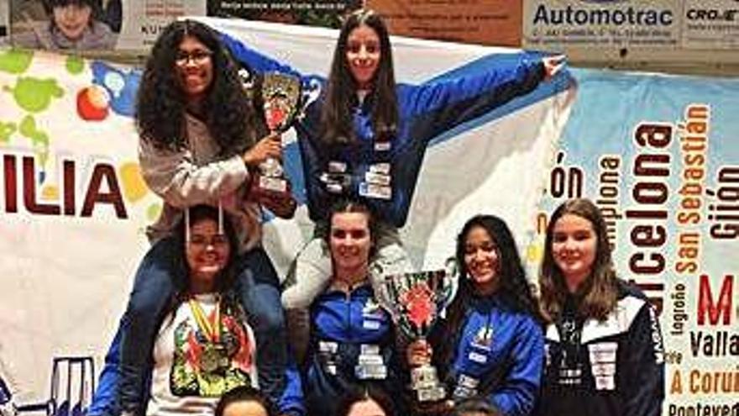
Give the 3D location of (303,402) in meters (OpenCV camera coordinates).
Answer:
(-0.17, 0.51, 3.16)

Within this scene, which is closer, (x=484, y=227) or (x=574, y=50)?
(x=484, y=227)

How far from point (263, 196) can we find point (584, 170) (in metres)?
1.34

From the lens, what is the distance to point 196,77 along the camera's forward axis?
305 cm

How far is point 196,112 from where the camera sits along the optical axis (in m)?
3.08

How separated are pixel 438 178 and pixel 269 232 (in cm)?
54

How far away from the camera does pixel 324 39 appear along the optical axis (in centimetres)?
348

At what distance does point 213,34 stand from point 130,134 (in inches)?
22.1

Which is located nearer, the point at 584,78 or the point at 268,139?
the point at 268,139

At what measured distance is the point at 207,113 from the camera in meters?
3.08

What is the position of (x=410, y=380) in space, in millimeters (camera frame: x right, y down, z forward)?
(109, 461, 3234)

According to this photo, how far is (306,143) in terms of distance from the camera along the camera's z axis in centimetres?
329

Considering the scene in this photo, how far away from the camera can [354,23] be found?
125 inches

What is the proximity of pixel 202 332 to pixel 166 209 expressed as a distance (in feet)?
1.11

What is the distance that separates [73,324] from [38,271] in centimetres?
18

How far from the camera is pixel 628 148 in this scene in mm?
4055

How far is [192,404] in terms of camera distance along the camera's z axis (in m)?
3.05

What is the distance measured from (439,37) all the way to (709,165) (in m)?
1.04

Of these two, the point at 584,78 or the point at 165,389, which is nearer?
the point at 165,389

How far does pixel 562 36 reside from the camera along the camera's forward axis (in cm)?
437

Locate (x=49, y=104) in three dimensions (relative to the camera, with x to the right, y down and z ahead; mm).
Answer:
(-910, -294, 3441)
